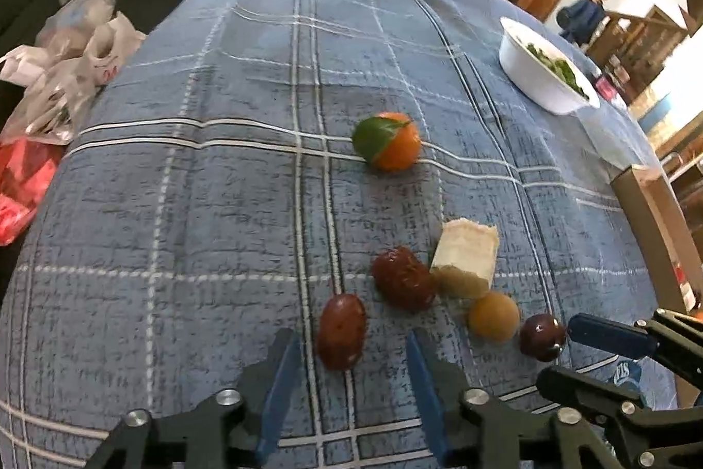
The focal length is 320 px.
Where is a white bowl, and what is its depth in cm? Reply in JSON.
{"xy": [526, 71], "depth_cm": 25.7}
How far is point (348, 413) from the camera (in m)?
0.122
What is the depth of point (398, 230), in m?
0.165
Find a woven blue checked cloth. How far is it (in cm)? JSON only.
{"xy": [213, 203], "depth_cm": 13.9}
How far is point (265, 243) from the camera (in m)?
0.140
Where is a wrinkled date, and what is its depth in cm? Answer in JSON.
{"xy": [405, 282], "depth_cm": 13.9}
